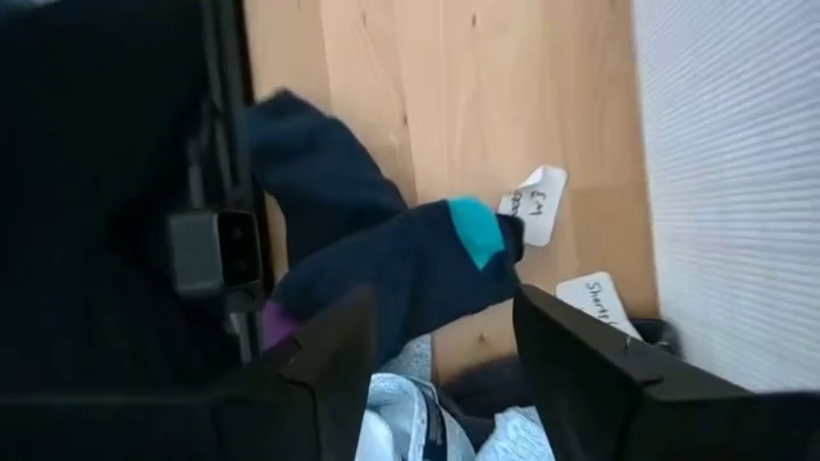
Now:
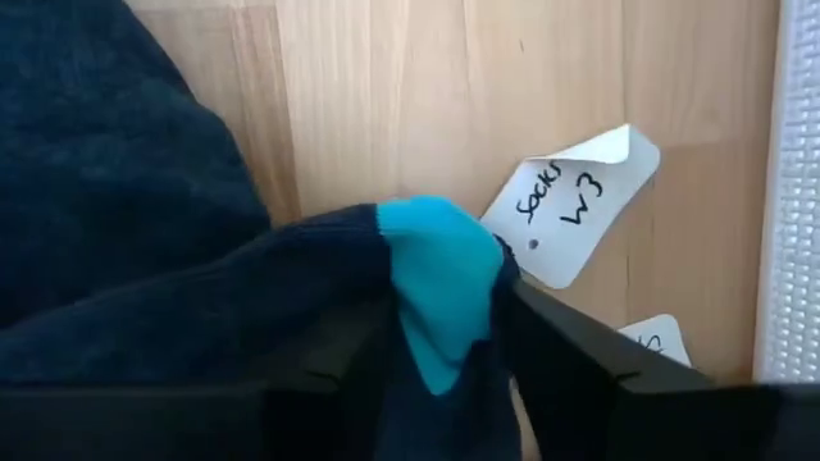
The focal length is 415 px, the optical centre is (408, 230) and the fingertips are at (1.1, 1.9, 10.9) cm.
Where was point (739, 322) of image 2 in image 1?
[648, 280]
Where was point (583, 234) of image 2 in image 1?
[544, 219]
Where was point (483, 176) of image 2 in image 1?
[490, 194]
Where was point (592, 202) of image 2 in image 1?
[543, 203]
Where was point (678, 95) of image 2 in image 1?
[592, 161]
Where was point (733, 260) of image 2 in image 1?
[637, 244]
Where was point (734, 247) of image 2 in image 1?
[636, 237]
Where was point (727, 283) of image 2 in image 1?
[636, 258]
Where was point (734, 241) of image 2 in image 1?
[636, 233]
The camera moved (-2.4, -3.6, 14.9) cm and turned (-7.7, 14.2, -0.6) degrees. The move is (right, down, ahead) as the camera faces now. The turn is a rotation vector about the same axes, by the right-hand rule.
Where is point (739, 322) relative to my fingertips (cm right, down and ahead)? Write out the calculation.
In image 1: (648, 280)
Lens distortion: small
With the camera's turn undone = (648, 280) rotated by (7.7, -14.2, 0.6) degrees = (524, 223)
Disparity in x = 524 - 739 = -215 px
Pixels from centre = 524 - 408 = 116 px
Depth = (focal length * move right - pixels from centre * move ahead) / disparity = (415 * (-2.4) - 116 * 14.9) / (-215) = (-996 - 1728.4) / (-215) = -2724.4 / (-215) = 12.7 cm
Right of the camera ~ 10.3 cm
Down from the camera ~ 2.9 cm
From the fingertips = (right, down, depth) - fingertips = (10.3, 2.9, 12.7) - (1.1, 1.9, 10.9) = (9.2, 1.0, 1.8) cm
Between the fingers? no
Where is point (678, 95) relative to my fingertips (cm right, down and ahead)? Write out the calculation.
In image 1: (592, 161)
Lens distortion: small
With the camera's turn undone = (592, 161) rotated by (7.7, -14.2, 0.6) degrees = (483, 111)
Disparity in x = 483 - 678 = -195 px
Pixels from centre = 483 - 408 = 75 px
Depth = (focal length * move right - pixels from centre * move ahead) / disparity = (415 * (-2.4) - 75 * 14.9) / (-195) = (-996 - 1117.5) / (-195) = -2113.5 / (-195) = 10.8 cm
Right of the camera = (x - centre x) * depth / focal length = (678 - 408) * 10.8 / 415 = 7.0 cm
Down from the camera = (y - centre y) * depth / focal length = (95 - 230) * 10.8 / 415 = -3.5 cm
From the fingertips = (right, down, depth) - fingertips = (7.0, -3.5, 10.8) - (1.1, 1.9, 10.9) = (5.9, -5.4, -0.1) cm
Between the fingers? no
